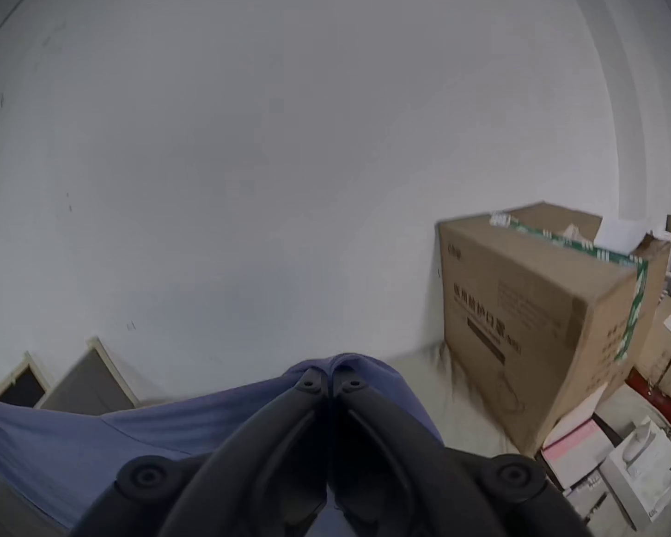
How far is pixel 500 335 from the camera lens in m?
0.582

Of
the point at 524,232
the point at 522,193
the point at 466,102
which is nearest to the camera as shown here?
the point at 524,232

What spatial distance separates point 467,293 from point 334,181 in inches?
20.94

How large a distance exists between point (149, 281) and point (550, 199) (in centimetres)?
164.6

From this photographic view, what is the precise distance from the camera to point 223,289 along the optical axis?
849mm

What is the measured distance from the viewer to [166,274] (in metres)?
0.806

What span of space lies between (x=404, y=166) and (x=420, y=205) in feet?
0.460

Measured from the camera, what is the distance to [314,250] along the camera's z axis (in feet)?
2.766

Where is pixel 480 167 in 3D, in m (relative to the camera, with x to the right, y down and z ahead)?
(0.519, -0.353, 0.799)

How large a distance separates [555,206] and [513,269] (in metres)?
0.598

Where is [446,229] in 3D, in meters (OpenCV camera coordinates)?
(0.357, -0.124, 0.794)

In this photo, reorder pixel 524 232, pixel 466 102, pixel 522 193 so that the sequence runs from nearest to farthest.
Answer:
pixel 524 232 → pixel 466 102 → pixel 522 193

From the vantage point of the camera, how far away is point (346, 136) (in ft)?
2.395

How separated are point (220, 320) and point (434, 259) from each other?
2.644 feet

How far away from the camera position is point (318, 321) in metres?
0.930

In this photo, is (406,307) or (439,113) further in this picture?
(406,307)

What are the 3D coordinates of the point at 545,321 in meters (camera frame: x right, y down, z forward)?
(0.413, 0.107, 0.405)

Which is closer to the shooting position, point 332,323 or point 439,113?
point 439,113

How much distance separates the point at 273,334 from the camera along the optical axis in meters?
0.927

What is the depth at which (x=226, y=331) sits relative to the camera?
90.3 cm

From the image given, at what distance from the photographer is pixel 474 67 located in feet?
2.164

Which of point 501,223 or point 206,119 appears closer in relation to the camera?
point 206,119

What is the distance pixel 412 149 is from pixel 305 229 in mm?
431
